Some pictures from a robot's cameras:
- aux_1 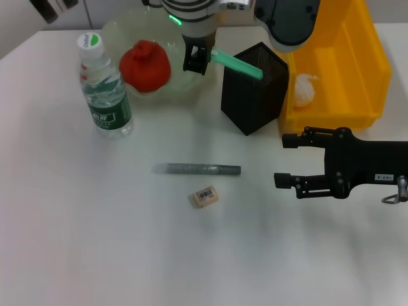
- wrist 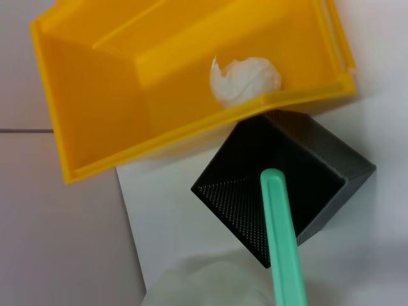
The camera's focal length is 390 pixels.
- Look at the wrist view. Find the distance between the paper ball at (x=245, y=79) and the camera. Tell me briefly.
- The depth is 29.5 centimeters.
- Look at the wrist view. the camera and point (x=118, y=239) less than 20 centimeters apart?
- No
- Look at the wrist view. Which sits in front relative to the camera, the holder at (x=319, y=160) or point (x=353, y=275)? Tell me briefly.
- The holder at (x=319, y=160) is closest.
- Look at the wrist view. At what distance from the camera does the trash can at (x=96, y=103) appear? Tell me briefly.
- I'd estimate 34.9 centimeters.
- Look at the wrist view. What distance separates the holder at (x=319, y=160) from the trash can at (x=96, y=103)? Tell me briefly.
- It's about 21.4 centimeters.
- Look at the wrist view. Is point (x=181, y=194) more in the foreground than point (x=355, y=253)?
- No
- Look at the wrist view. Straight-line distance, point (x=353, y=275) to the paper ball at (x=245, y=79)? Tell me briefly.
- I get 17.9 centimeters.
